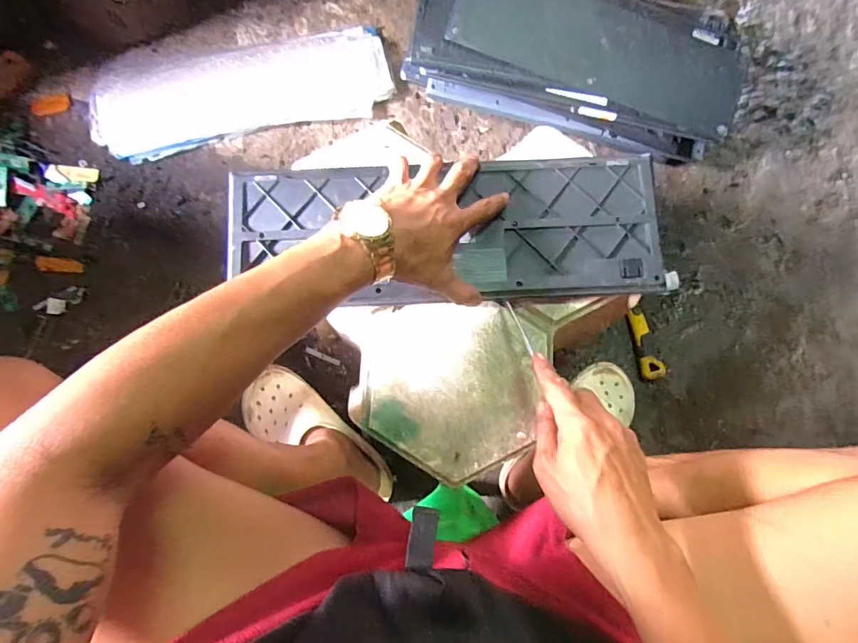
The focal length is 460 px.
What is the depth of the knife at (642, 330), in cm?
73.5
